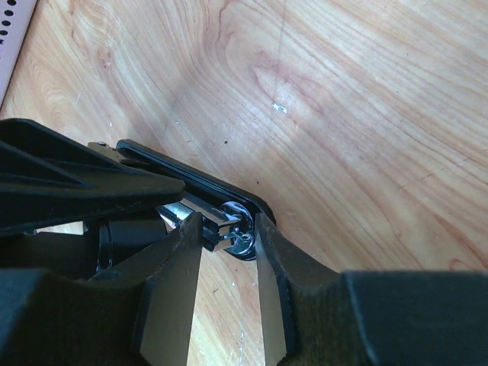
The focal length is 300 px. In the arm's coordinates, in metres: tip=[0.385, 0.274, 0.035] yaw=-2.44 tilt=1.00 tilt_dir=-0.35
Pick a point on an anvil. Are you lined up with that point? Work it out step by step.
Anvil: at (245, 238)
Going straight down, the gripper lands at: (229, 219)
Gap right in the picture ≈ 0.000 m
Gap up in the picture ≈ -0.012 m
Picture right, in the arm's axes = (cos(yaw), sin(yaw)) = (cos(-2.44), sin(-2.44)) = (-0.764, -0.645)
Picture up, in the arm's axes = (-sin(yaw), cos(yaw)) = (0.645, -0.764)
Move = gap right * picture right + gap up * picture up = 0.000 * (-0.764, -0.645) + (-0.012) * (0.645, -0.764) = (-0.008, 0.009) m
Target = tip + move = (0.385, 0.274) + (-0.008, 0.009) = (0.377, 0.283) m
Distance to move = sqrt((-0.008)^2 + 0.009^2) = 0.012 m
Lined up (within 0.02 m)? 0.012 < 0.02, so yes
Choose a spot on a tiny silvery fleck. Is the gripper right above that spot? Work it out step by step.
Tiny silvery fleck: at (280, 107)
Going straight down, the gripper lands at: (229, 219)
Gap right in the picture ≈ 0.019 m
Gap up in the picture ≈ 0.056 m
Picture right, in the arm's axes = (cos(yaw), sin(yaw)) = (cos(-2.44), sin(-2.44)) = (-0.764, -0.645)
Picture up, in the arm's axes = (-sin(yaw), cos(yaw)) = (0.645, -0.764)
Move = gap right * picture right + gap up * picture up = 0.019 * (-0.764, -0.645) + 0.056 * (0.645, -0.764) = (0.022, -0.055) m
Target = tip + move = (0.385, 0.274) + (0.022, -0.055) = (0.407, 0.219) m
Distance to move = sqrt(0.022^2 + (-0.055)^2) = 0.059 m
Lined up (within 0.02 m)? 0.059 >= 0.02, so no
